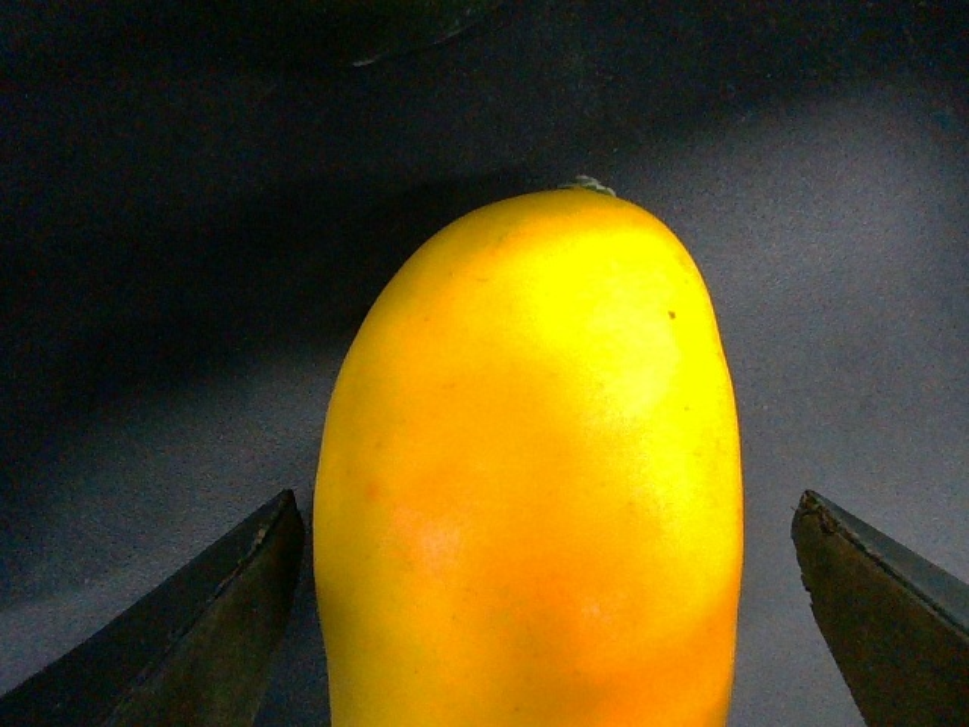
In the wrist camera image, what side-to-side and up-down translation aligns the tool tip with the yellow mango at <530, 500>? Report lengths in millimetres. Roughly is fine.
left by 3, then up by 23

